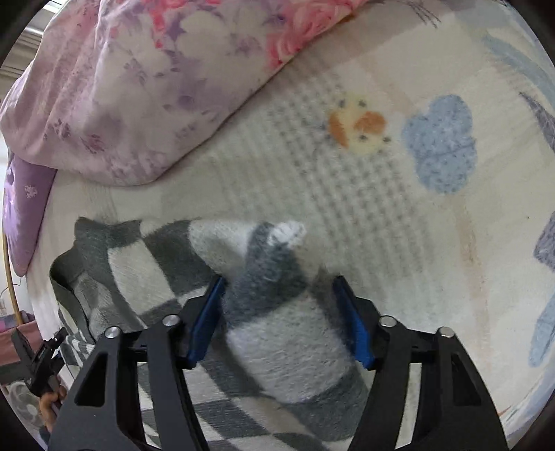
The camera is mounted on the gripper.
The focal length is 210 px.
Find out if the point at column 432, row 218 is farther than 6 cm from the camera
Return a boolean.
True
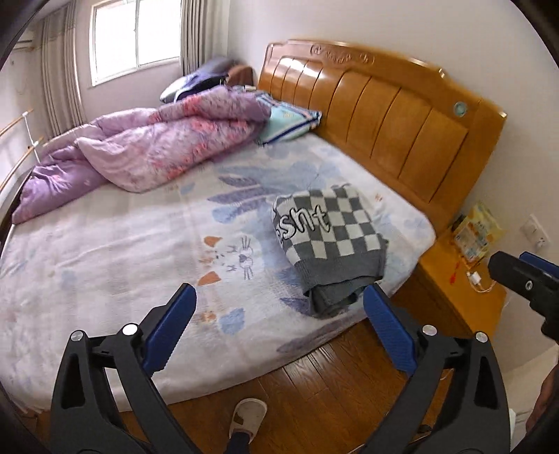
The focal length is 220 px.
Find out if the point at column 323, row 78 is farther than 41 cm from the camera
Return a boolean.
True
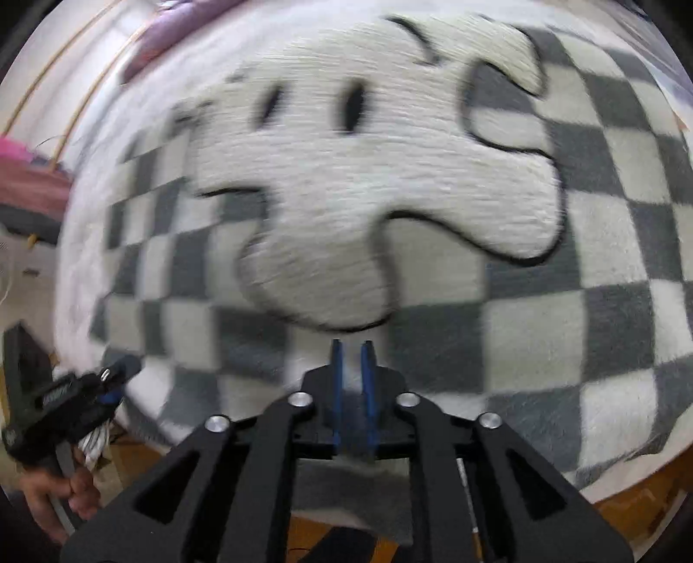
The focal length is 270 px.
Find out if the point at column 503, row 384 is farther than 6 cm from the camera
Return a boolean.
True
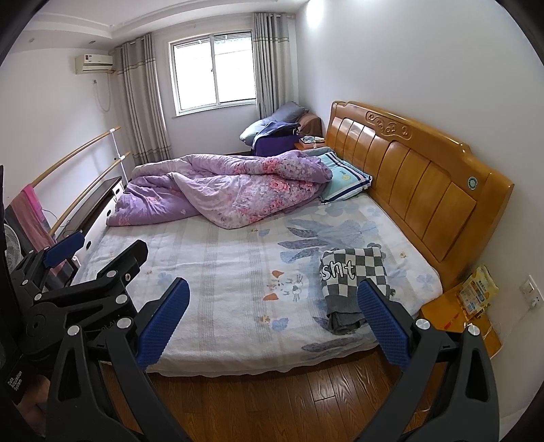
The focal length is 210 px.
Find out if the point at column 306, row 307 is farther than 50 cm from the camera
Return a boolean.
True
